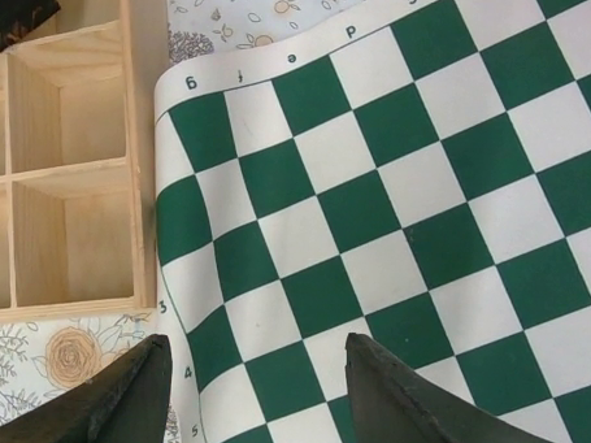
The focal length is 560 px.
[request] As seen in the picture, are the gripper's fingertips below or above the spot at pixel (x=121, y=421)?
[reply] above
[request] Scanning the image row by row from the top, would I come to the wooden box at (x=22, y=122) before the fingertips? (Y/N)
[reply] Y
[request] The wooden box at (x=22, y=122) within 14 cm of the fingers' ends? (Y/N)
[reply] N
